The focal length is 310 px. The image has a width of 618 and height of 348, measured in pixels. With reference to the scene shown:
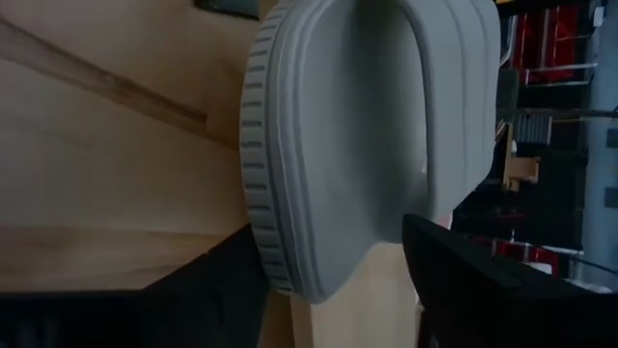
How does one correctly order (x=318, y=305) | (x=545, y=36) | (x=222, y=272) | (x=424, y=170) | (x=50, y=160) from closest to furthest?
(x=222, y=272) < (x=50, y=160) < (x=424, y=170) < (x=318, y=305) < (x=545, y=36)

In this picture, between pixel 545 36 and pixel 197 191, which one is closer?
pixel 197 191

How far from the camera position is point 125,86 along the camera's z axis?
0.347 ft

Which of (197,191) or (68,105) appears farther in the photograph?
(197,191)

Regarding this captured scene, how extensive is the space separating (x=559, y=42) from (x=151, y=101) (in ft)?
10.265

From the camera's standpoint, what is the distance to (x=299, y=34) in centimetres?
8.0

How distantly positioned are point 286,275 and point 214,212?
0.069 metres

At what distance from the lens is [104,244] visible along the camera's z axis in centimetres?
10.3

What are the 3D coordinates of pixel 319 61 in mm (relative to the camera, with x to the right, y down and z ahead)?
(2, -32, 86)

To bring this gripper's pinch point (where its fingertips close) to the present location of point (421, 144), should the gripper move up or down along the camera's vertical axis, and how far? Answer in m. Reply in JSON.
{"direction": "up", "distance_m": 0.032}

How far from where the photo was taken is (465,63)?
0.354ft

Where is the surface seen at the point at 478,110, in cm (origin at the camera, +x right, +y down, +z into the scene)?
(6.5, -2.6, 12.1)

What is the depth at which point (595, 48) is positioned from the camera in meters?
2.266

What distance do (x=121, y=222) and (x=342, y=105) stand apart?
3.34 inches

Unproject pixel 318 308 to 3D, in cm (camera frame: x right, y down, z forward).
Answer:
(0.3, 6.5, 15.4)

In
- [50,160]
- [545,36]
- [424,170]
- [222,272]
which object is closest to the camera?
[222,272]

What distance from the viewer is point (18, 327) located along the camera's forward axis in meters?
0.036

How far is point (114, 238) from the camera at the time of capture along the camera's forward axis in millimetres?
105

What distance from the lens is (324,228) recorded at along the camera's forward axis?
9.2 cm

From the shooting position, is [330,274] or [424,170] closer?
[330,274]

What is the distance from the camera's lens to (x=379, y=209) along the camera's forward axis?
118 millimetres

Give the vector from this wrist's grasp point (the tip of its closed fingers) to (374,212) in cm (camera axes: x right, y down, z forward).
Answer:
(1.3, -0.6, 0.8)

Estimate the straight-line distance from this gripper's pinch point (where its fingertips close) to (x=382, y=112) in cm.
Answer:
4.6

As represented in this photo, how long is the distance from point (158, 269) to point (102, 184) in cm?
3.9

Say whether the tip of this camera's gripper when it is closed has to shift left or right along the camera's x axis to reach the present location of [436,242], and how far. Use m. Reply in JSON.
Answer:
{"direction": "right", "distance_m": 0.023}

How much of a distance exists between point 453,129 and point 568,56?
9.972 feet
